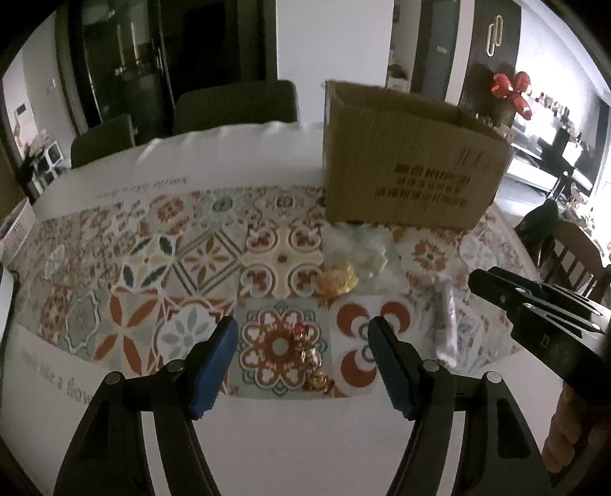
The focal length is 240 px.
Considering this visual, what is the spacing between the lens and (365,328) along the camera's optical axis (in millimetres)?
212

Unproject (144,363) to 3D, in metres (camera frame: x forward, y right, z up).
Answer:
(0.181, -0.161, -0.105)

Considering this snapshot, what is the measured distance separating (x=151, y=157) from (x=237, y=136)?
22.8 centimetres

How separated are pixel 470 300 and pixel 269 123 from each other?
1.866 ft

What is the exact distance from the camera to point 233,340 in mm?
105

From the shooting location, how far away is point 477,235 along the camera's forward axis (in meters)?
0.29

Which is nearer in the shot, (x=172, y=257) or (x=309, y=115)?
(x=172, y=257)

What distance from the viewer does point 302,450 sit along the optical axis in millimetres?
144

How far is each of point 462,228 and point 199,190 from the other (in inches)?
16.41

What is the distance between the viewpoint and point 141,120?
113.8cm

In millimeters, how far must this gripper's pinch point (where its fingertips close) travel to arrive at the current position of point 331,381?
91

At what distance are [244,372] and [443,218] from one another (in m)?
0.30

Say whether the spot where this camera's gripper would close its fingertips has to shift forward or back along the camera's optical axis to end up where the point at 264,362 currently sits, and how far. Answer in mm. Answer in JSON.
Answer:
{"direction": "forward", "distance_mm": 62}

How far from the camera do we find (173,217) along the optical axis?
0.31 meters

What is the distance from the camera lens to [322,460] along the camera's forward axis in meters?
0.14

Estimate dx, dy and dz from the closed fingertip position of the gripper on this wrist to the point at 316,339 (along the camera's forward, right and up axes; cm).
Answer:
(7.5, 1.2, -3.8)

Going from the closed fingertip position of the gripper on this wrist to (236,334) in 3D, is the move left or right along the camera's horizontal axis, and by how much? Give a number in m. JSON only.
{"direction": "left", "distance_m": 0.033}

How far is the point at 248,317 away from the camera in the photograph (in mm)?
219

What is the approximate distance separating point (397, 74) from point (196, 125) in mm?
3398

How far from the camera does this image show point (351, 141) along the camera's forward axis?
0.20 m

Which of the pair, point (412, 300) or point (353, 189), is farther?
point (353, 189)

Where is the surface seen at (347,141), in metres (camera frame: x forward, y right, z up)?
(0.205, 0.043, 0.114)

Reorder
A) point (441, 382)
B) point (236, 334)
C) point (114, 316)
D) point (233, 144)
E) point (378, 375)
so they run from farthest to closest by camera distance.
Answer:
point (233, 144) > point (114, 316) > point (378, 375) > point (236, 334) > point (441, 382)

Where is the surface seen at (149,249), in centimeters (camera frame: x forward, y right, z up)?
(27.1, -20.8, 1.3)

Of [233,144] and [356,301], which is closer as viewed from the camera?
[356,301]

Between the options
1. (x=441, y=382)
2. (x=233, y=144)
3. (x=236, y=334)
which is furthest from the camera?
(x=233, y=144)

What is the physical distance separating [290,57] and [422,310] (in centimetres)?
129.7
